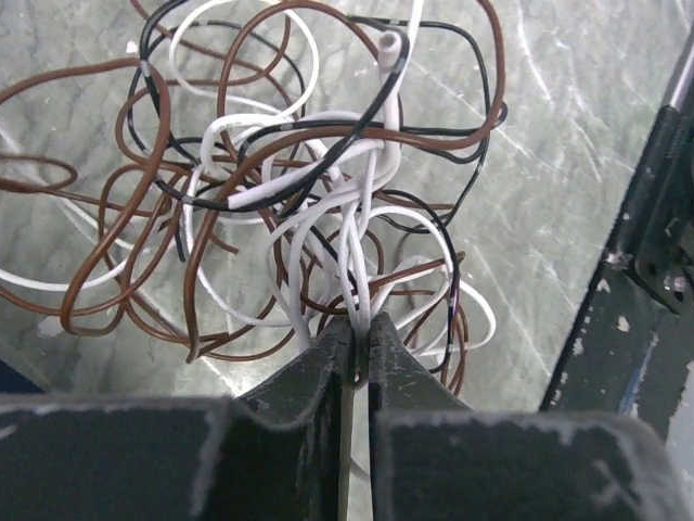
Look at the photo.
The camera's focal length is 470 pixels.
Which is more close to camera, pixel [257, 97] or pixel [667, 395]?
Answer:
pixel [257, 97]
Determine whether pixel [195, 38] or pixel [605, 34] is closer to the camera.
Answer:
pixel [195, 38]
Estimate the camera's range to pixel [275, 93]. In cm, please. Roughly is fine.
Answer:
19
